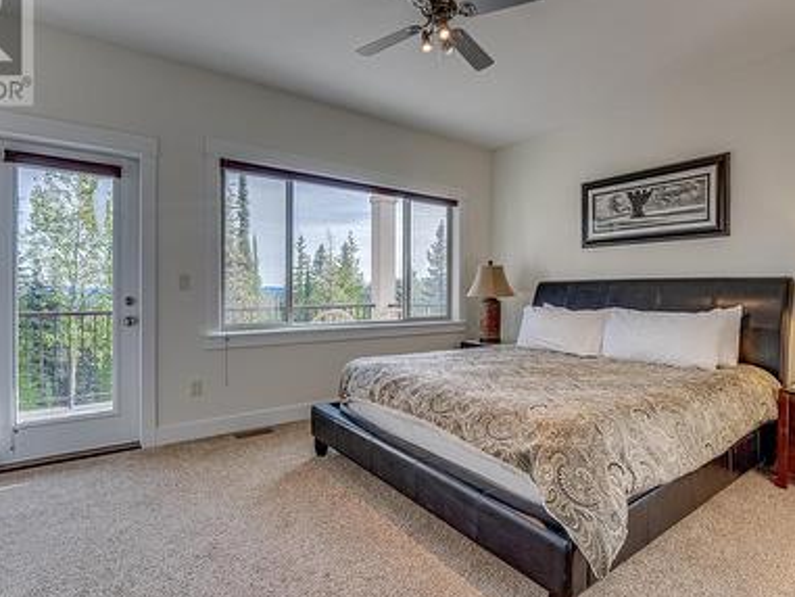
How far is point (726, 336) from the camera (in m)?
2.893
